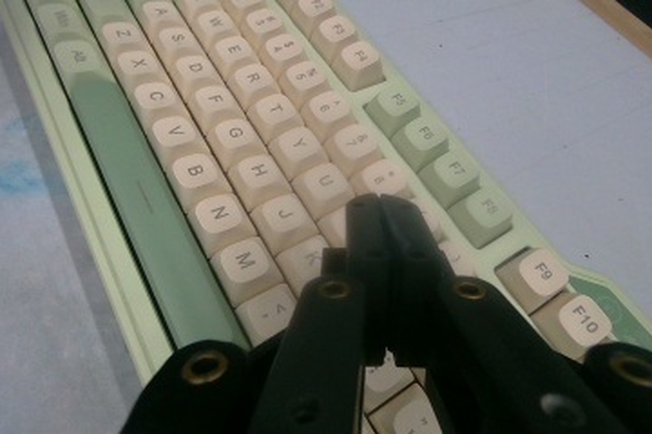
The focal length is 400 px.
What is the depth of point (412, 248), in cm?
8.2
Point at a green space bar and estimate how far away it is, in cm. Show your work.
Location: (196, 313)
Endpoints: (125, 229), (176, 203)
Apparent size = sqrt((176 - 125)**2 + (229 - 203)**2) = 57 px
Actual size ~ 1.7 cm
Depth = focal length * actual size / apparent size = 400 * 1.7 / 57 = 11.9 cm
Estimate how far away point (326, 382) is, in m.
0.053
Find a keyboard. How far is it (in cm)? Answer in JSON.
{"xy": [230, 113], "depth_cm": 15.0}
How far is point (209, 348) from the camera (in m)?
0.062
